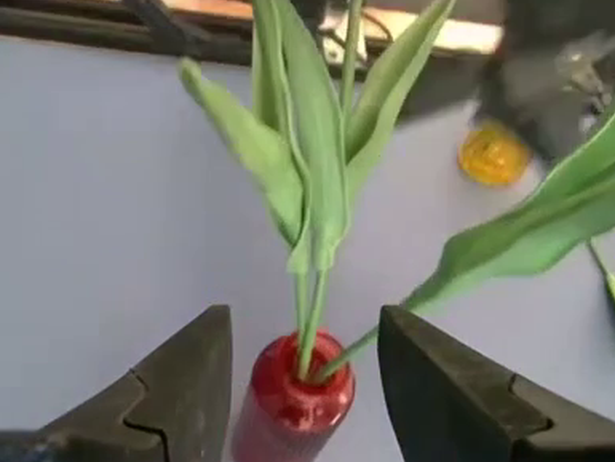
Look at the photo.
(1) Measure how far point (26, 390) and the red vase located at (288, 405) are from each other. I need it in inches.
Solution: 7.8
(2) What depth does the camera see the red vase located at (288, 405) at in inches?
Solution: 9.1
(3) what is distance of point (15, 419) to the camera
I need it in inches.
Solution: 12.1
